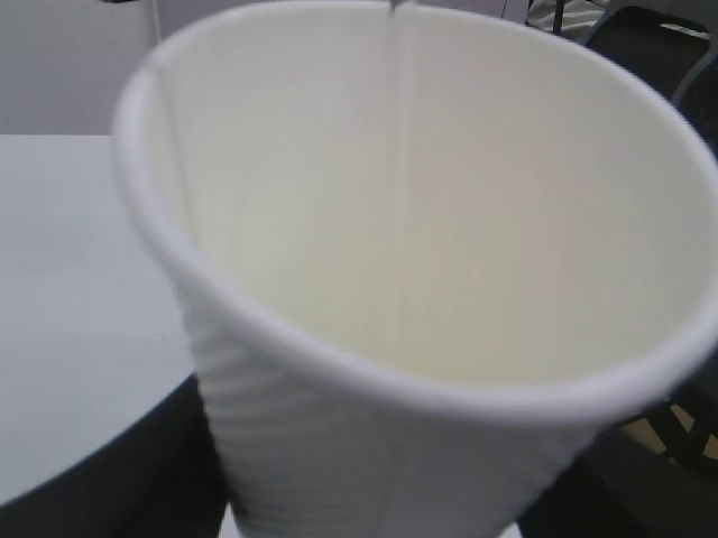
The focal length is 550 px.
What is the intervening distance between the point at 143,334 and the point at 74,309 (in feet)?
0.19

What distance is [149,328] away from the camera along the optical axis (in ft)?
1.23

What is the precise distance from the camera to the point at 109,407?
0.32 meters

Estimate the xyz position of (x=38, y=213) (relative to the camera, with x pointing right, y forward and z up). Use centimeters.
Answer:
(-27.4, 47.7, 3.2)

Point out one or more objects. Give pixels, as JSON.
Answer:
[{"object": "cup", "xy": [450, 224]}]

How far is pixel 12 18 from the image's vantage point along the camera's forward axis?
60.1cm

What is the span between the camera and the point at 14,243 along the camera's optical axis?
439 millimetres

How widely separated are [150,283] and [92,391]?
0.10 meters

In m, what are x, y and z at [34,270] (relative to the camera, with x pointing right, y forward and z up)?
(-0.243, 0.416, -0.015)

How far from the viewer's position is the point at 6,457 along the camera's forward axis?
292 mm

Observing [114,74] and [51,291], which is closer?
[51,291]

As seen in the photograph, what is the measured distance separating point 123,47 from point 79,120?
0.10m

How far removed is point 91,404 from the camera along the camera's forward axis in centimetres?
32.4

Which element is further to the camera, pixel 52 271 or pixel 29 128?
pixel 29 128

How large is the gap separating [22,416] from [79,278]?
125 mm

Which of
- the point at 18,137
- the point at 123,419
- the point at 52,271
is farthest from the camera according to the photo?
the point at 18,137

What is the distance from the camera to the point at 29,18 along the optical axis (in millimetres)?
604

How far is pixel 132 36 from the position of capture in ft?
2.11
